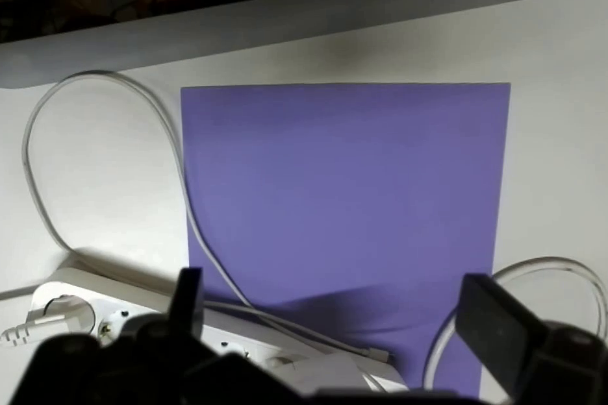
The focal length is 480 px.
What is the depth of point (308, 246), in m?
0.40
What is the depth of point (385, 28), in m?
0.36
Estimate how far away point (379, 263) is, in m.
0.40
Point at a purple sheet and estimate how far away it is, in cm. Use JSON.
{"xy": [346, 179], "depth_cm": 38.6}
